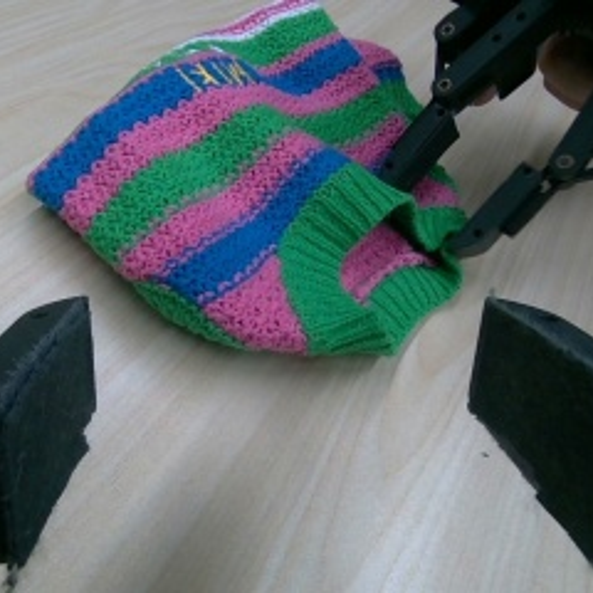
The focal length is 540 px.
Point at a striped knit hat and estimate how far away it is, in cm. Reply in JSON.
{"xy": [208, 181], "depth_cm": 17.2}
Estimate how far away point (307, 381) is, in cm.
16.9
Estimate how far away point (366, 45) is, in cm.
23.9
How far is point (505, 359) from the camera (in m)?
0.083
